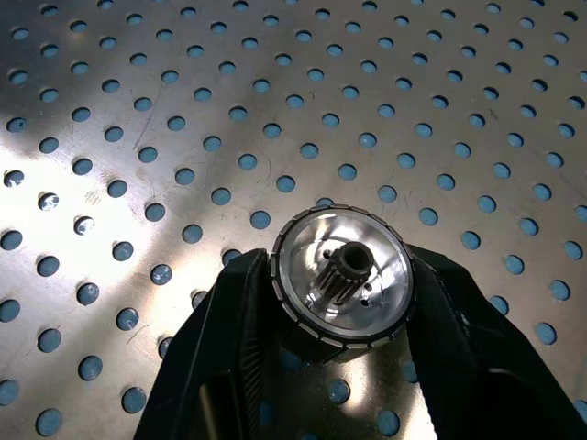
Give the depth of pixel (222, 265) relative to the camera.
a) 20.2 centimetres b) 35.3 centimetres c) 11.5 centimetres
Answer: c
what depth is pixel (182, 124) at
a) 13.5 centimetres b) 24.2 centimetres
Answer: a
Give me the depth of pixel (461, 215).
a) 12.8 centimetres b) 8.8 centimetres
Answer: a
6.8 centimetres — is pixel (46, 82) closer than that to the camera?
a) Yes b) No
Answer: b
